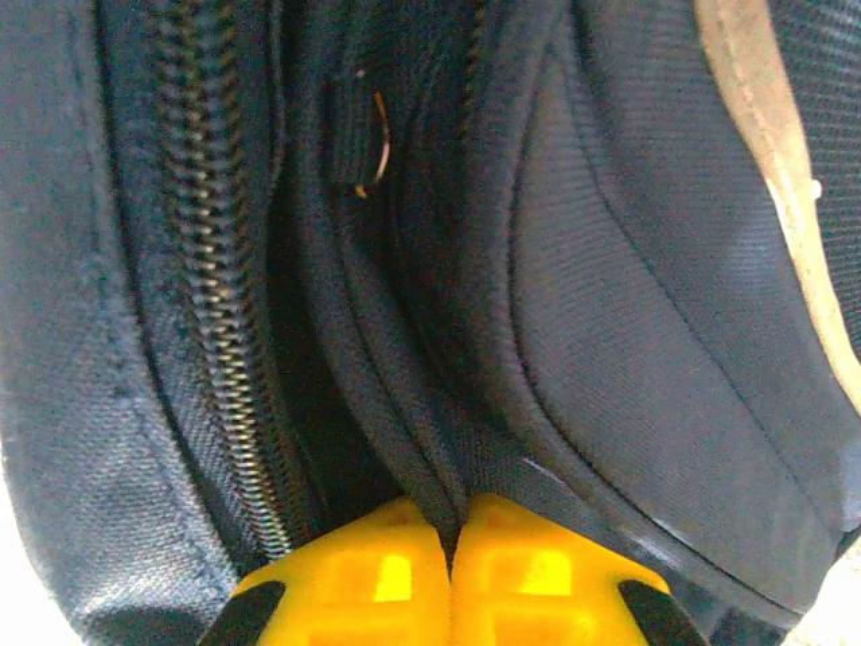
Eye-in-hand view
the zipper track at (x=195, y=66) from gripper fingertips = 7.7 centimeters
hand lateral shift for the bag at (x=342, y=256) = left: 1.4 centimeters
